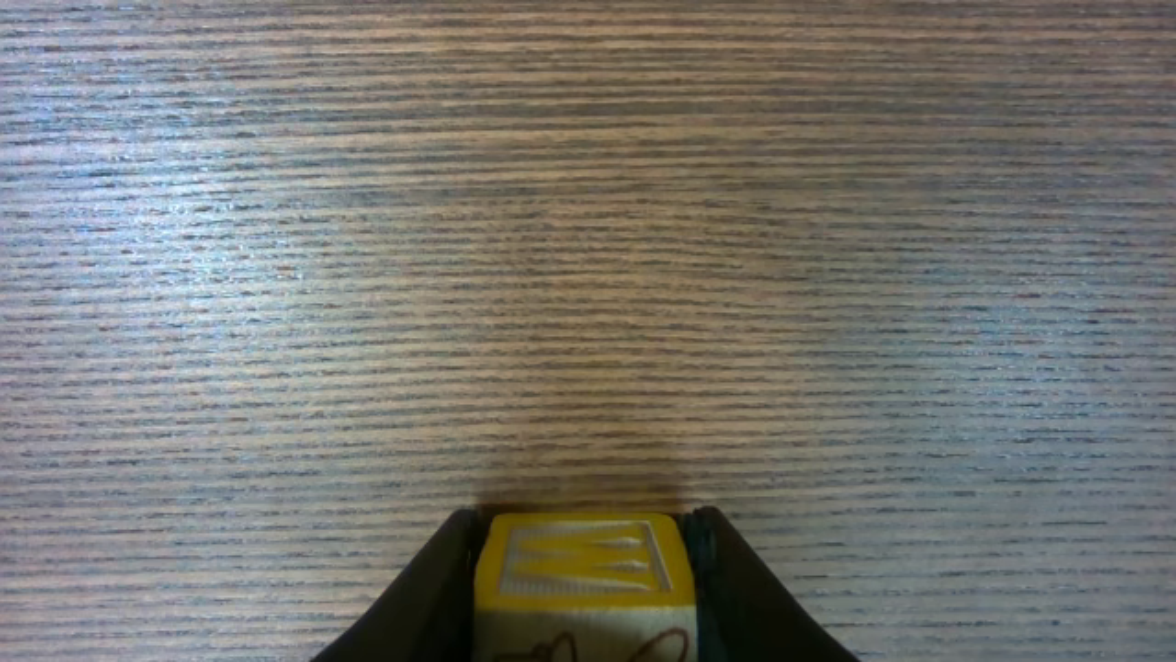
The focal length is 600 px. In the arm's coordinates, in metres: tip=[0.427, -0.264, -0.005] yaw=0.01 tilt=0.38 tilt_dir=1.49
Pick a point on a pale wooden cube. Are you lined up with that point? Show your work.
Pale wooden cube: at (585, 580)
Spot straight below the gripper: (582, 543)
Gap right in the image ~ 0.000 m
Gap up in the image ~ 0.003 m
Image right, in the arm's axes = (cos(yaw), sin(yaw)) = (cos(0.01), sin(0.01)) = (1.000, 0.010)
Image up, in the arm's axes = (-sin(yaw), cos(yaw)) = (-0.010, 1.000)
Move = gap right * image right + gap up * image up = 0.000 * (1.000, 0.010) + 0.003 * (-0.010, 1.000) = (0.000, 0.003) m
Goal = tip + move = (0.427, -0.264) + (0.000, 0.003) = (0.427, -0.261) m
Length of the move = sqrt(0.000**2 + 0.003**2) = 0.003 m
Lined up (within 0.02 m)? 0.003 < 0.02, so yes
